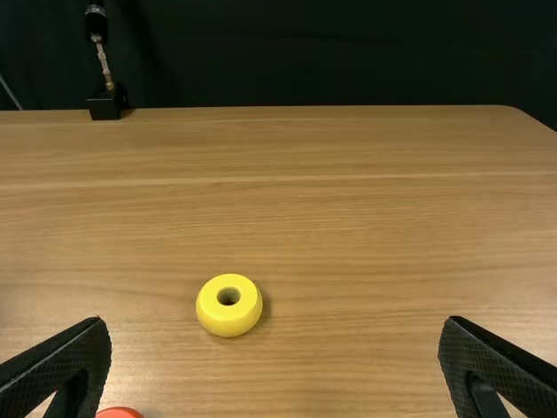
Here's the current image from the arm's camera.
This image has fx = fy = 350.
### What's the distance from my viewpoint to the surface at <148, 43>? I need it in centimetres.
about 63 centimetres

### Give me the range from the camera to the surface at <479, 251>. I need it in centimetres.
about 32 centimetres

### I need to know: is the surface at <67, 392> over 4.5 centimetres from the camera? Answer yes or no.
yes

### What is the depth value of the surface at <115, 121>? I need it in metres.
about 0.54 metres

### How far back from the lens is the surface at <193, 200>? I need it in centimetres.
about 38 centimetres

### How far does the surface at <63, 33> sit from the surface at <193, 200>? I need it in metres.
about 0.48 metres

